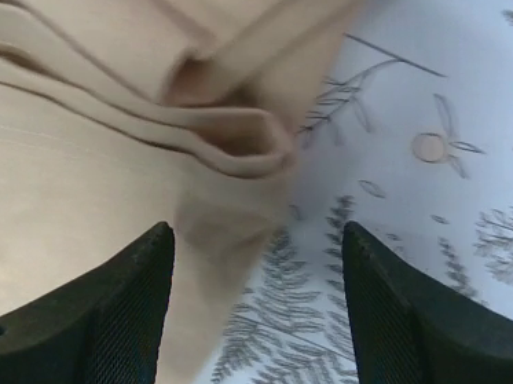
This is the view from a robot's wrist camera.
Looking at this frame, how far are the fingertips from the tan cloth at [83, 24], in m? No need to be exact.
The fingertips are 0.07m from the tan cloth at [83, 24].

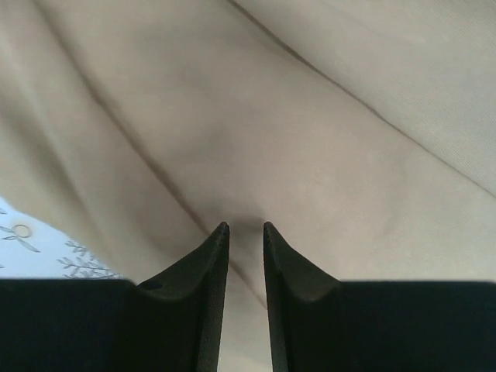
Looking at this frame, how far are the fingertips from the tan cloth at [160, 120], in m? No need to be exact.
The fingertips are 0.06m from the tan cloth at [160, 120].

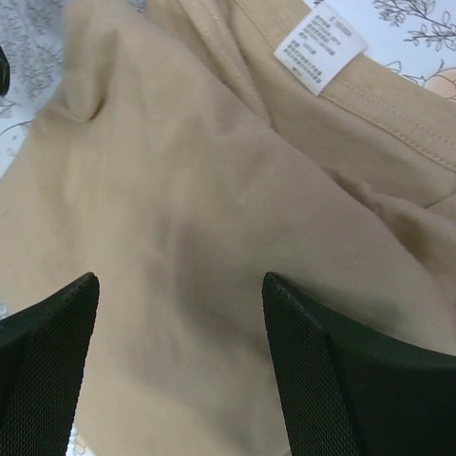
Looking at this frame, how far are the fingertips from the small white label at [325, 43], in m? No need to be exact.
The fingertips are 0.13m from the small white label at [325, 43].

